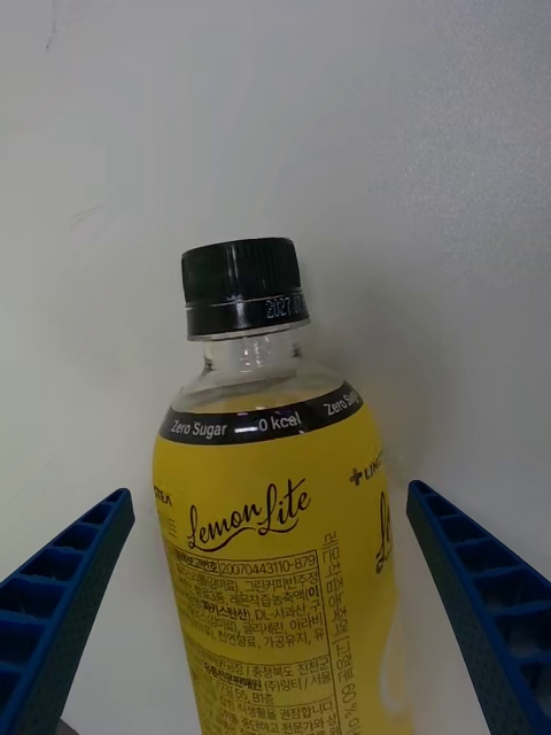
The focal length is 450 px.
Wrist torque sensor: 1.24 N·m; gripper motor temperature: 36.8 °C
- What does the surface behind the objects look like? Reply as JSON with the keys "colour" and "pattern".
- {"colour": "pale grey", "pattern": "plain"}
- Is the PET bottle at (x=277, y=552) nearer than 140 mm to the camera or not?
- yes
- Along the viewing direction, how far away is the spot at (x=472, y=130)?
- 113 mm
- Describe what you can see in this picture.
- A yellow-labelled plastic bottle of Lemon Lite with a black cap sits between two blue ribbed gripper fingers, against a plain pale grey surface.
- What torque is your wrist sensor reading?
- My wrist torque sensor is reading 1.24 N·m.
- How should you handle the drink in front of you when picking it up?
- Grip it gently but firmly around its body so the plastic doesn't get crushed, and keep it upright.
